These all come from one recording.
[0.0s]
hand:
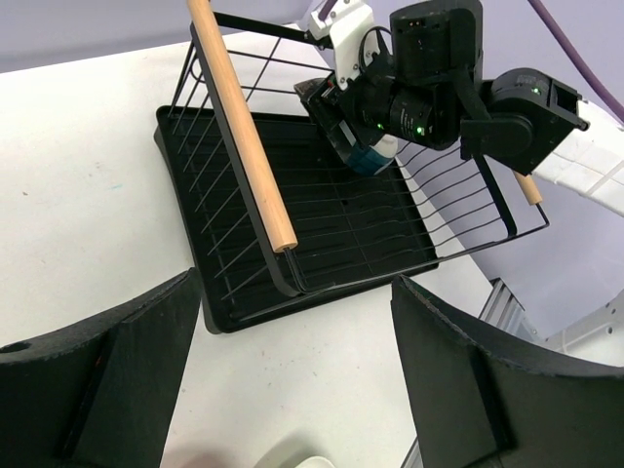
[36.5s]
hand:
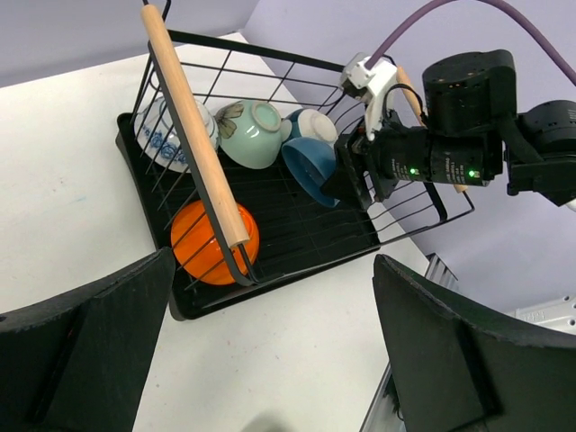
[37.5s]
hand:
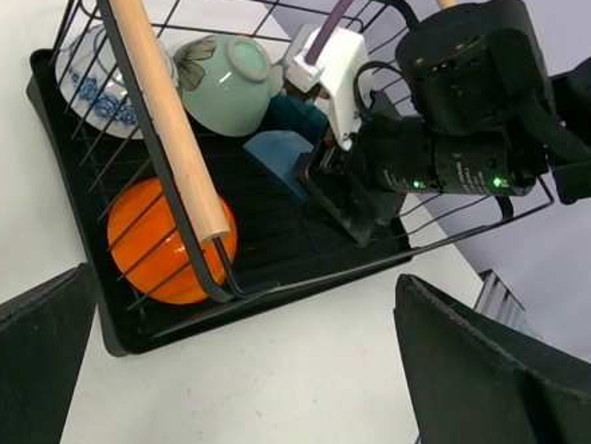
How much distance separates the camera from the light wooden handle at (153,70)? It's 29.8 centimeters away.
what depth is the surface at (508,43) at Depth: 27.7 centimeters.
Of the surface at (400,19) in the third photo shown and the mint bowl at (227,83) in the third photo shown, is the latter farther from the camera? No
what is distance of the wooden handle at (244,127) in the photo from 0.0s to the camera 28.8 centimeters, roughly.
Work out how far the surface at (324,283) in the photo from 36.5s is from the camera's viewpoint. I'd say 62.3 centimeters.
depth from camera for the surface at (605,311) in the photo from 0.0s Around 42.6 centimeters.
